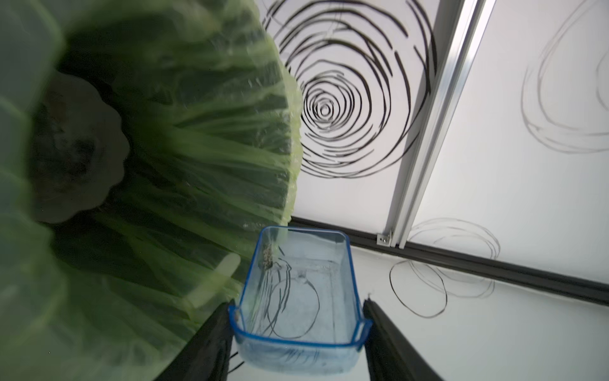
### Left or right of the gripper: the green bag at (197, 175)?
left

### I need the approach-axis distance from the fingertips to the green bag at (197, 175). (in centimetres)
15.7 centimetres

